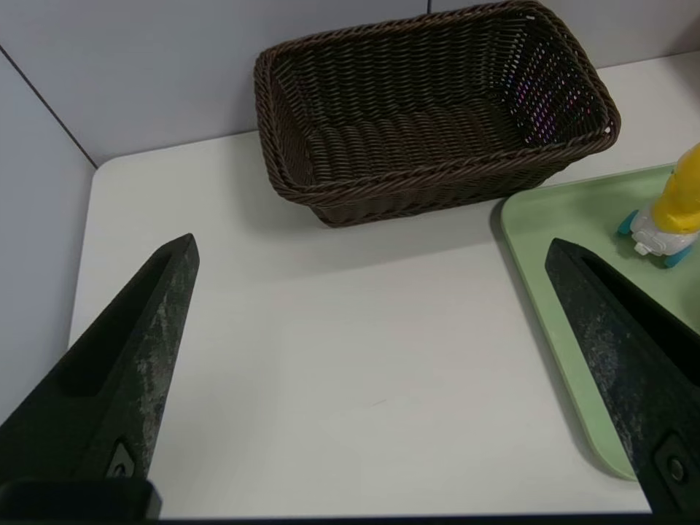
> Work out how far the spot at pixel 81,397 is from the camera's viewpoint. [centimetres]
7.2 cm.
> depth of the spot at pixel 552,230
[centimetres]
45.7 cm.
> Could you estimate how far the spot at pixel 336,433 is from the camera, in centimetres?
37.8 cm.
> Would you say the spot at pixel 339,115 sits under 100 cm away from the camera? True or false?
True.
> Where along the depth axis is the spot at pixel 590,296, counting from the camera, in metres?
0.104 m.
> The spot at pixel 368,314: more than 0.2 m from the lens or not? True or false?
True.
